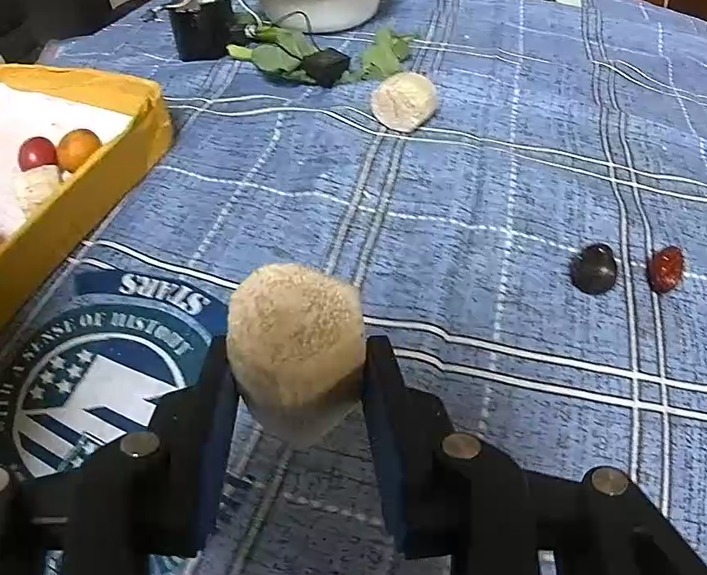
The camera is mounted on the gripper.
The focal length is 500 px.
1. What's farther from the viewpoint: the spot at pixel [527, 346] or the spot at pixel [4, 149]?
spot at pixel [4, 149]
2. Depth to the spot at pixel [576, 245], please. [cm] Just the number.
23.1
3. From the camera, how far is the spot at pixel [544, 450]? [cm] Just the number.
16.8
4. Compared to the spot at pixel [175, 362], how much farther from the lens is the spot at pixel [464, 171]? [cm] Just the number.
6.8
5. In this picture, how far from the camera is the spot at pixel [505, 409]? [cm] Just the number.
17.9
6. Estimate the distance that separates the spot at pixel [527, 346] and the spot at pixel [544, 450]. [cm] Just the number.
4.5
